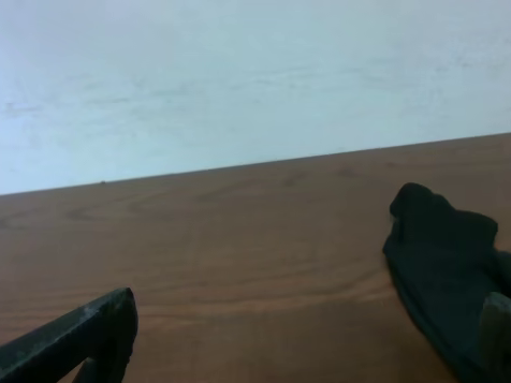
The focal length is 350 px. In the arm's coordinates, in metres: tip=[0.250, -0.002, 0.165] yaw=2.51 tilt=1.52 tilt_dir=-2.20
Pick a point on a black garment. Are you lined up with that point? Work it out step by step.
Black garment: pixel (448, 266)
Where the gripper would land if lowered vertically: below the image
Error right in the image ≈ 0.104 m
Error up in the image ≈ 0.175 m
Image right, in the arm's axes = (cos(yaw), sin(yaw)) = (cos(2.51), sin(2.51)) = (-0.807, 0.590)
Image up, in the arm's axes = (-sin(yaw), cos(yaw)) = (-0.590, -0.807)
Move = error right × image right + error up × image up = 0.104 × (-0.807, 0.590) + 0.175 × (-0.590, -0.807) = (-0.187, -0.080) m
Target = tip + move = (0.250, -0.002) + (-0.187, -0.080) = (0.063, -0.082) m
Distance to move = √((-0.187)² + (-0.080)²) = 0.203 m
Lined up (within 0.02 m)? 0.203 ≥ 0.02, so no
